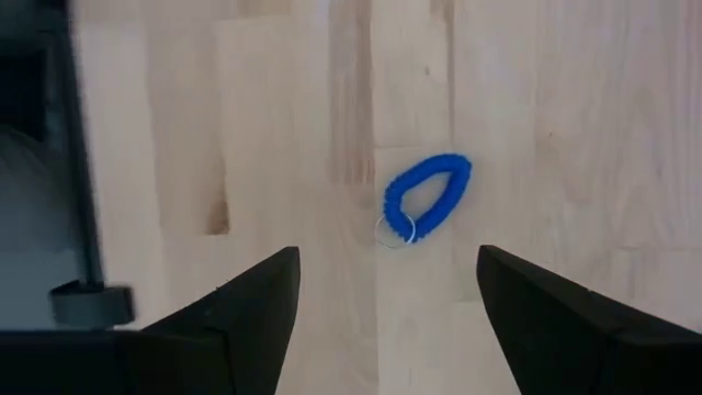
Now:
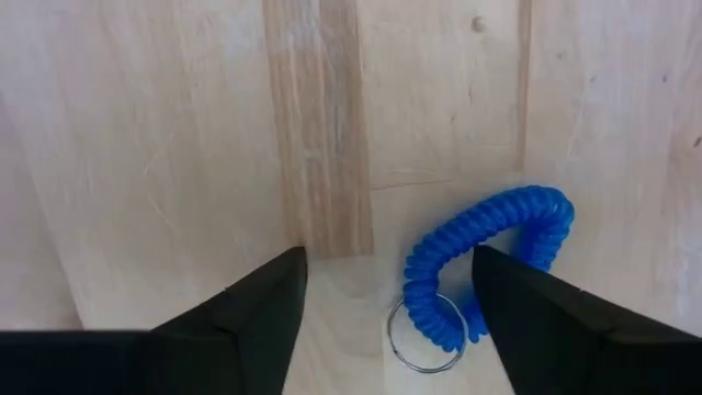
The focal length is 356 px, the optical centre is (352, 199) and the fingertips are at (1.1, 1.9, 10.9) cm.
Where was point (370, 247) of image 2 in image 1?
[372, 179]
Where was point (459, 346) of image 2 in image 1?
[410, 237]
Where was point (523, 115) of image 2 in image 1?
[452, 115]
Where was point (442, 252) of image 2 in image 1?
[404, 186]
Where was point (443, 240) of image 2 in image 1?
[405, 179]
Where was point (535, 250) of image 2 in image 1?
[452, 186]
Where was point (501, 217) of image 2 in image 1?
[434, 167]
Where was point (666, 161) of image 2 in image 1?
[533, 145]
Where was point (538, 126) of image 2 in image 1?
[460, 121]
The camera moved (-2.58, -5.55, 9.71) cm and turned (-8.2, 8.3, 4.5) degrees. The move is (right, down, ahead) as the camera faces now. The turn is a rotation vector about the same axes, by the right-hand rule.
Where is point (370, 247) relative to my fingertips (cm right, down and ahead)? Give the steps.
Same point in image 1: (372, 179)
Lens distortion: small
With the camera's turn undone = (372, 179) rotated by (8.2, -8.3, -4.5) degrees = (316, 127)
Parallax in y = 127 - 247 = -120 px
Pixels from centre = 127 - 199 = -72 px
Depth = (focal length * move down - pixels from centre * move ahead) / parallax = (356 * (-5.55) - (-72) * 9.71) / (-120) = (-1975.8 - (-699.12)) / (-120) = -1276.68 / (-120) = 10.6 cm
Right of the camera = (x - centre x) * depth / focal length = (370 - 352) * 10.6 / 356 = 0.5 cm
Down from the camera = (y - centre y) * depth / focal length = (247 - 199) * 10.6 / 356 = 1.4 cm
From the fingertips = (right, down, depth) - fingertips = (0.5, 1.4, 10.6) - (1.1, 1.9, 10.9) = (-0.6, -0.5, -0.3) cm
Between the fingers? yes
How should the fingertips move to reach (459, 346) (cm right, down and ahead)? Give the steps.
Same point in image 1: (410, 237)
Lens distortion: small
With the camera's turn undone = (410, 237) rotated by (8.2, -8.3, -4.5) degrees = (359, 183)
Parallax in y = 183 - 346 = -163 px
Pixels from centre = 183 - 199 = -16 px
Depth = (focal length * move down - pixels from centre * move ahead) / parallax = (356 * (-5.55) - (-16) * 9.71) / (-163) = (-1975.8 - (-155.36)) / (-163) = -1820.44 / (-163) = 11.2 cm
Right of the camera = (x - centre x) * depth / focal length = (459 - 352) * 11.2 / 356 = 3.4 cm
Down from the camera = (y - centre y) * depth / focal length = (346 - 199) * 11.2 / 356 = 4.6 cm
From the fingertips = (right, down, depth) - fingertips = (3.4, 4.6, 11.2) - (1.1, 1.9, 10.9) = (2.3, 2.7, 0.3) cm
Between the fingers? no
